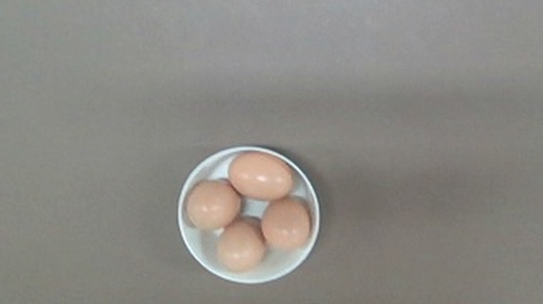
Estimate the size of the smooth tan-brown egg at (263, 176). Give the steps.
True size ≈ 5.3 cm
Edge pixels: (229, 176), (291, 176)
Apparent size = 291 − 229 = 62 px
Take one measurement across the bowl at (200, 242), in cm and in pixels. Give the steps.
True size ≈ 12.2 cm
Edge pixels: (179, 214), (319, 214)
Apparent size = 319 − 179 = 140 px
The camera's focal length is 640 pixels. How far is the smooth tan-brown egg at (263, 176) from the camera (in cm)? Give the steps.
Depth = focal length × true size ÷ apparent size = 640 × 5.3 ÷ 62 = 54.7 cm
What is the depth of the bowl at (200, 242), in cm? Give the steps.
Depth = focal length × true size ÷ apparent size = 640 × 12.2 ÷ 140 = 55.8 cm
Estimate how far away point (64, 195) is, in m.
0.582
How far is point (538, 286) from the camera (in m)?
0.590
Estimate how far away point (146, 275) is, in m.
0.592
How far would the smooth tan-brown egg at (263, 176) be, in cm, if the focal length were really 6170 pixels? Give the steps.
Depth = focal length × true size ÷ apparent size = 6170 × 5.3 ÷ 62 = 527.4 cm
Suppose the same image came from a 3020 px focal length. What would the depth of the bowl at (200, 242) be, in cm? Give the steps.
Depth = focal length × true size ÷ apparent size = 3020 × 12.2 ÷ 140 = 263.2 cm
